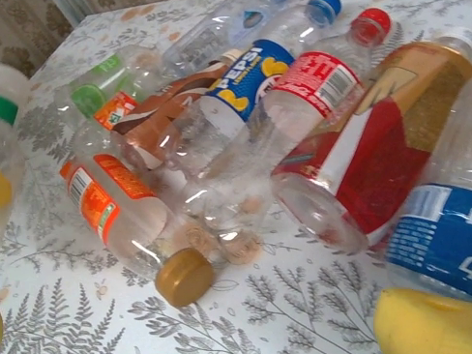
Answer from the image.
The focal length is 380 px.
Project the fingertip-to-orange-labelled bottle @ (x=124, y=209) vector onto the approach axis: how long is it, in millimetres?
Roughly 181 mm ahead of the tips.

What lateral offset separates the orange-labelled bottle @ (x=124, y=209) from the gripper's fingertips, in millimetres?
Probably 45 mm to the left.

